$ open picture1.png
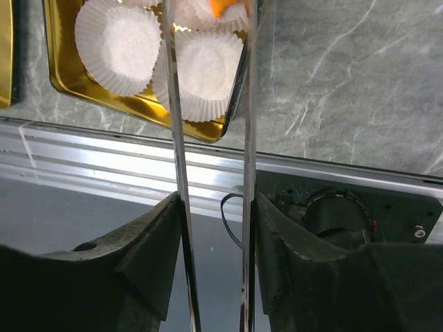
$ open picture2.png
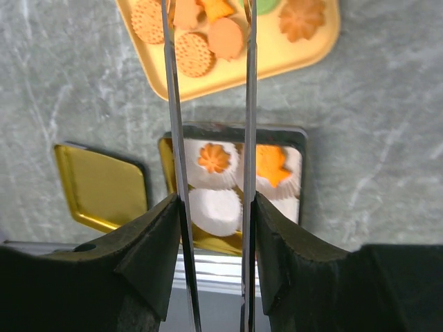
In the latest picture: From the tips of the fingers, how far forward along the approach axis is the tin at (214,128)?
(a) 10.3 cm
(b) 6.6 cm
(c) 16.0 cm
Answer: (c)
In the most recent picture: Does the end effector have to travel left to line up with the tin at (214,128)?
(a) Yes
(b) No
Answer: (a)
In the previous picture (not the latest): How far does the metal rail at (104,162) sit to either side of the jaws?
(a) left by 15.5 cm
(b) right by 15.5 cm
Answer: (a)
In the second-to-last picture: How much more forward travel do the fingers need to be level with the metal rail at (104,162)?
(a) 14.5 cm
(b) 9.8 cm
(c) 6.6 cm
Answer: (a)
